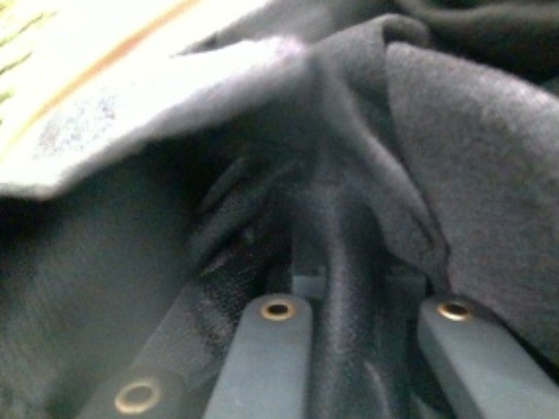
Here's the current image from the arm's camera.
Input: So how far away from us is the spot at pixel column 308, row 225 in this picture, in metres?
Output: Approx. 0.09 m
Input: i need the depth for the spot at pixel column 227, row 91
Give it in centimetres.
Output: Approx. 8 cm
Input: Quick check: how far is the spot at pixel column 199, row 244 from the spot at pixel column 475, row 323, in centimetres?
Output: Approx. 6 cm
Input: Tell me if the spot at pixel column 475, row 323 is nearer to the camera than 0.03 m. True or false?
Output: False
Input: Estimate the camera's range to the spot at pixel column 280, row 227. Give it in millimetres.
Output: Approx. 102 mm
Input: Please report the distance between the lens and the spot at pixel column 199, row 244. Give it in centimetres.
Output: Approx. 10 cm
